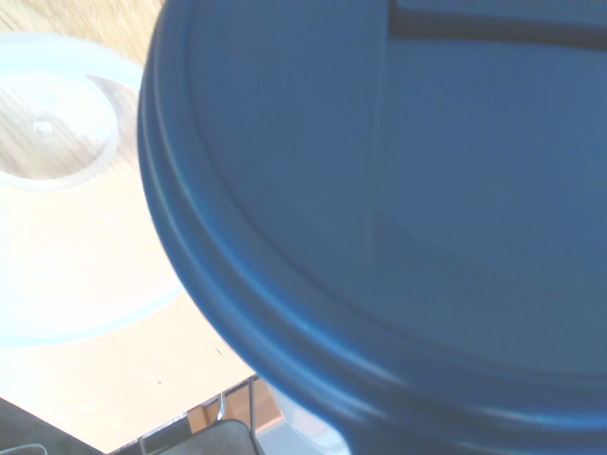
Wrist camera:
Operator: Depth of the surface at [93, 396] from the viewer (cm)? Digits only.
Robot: 55.2
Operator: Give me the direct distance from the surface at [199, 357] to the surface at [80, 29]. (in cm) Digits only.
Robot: 35.2
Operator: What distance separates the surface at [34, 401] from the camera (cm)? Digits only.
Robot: 52.3
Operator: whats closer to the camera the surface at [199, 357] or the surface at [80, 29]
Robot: surface at [80, 29]
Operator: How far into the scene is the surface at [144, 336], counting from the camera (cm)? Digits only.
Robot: 51.3
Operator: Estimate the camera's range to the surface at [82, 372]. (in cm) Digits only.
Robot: 51.6
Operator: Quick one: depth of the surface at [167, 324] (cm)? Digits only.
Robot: 51.2
